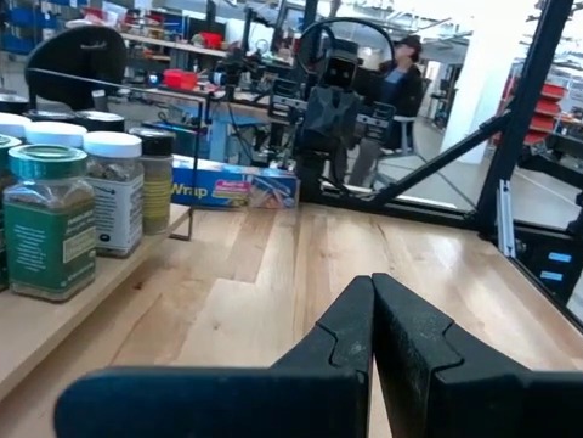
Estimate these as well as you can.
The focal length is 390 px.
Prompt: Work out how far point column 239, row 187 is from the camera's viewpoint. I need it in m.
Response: 0.685

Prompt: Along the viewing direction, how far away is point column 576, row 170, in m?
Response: 0.830

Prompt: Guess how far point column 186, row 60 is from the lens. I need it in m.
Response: 4.169

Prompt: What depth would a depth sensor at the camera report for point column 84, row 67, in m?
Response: 1.620

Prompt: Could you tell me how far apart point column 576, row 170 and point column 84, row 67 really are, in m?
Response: 1.721

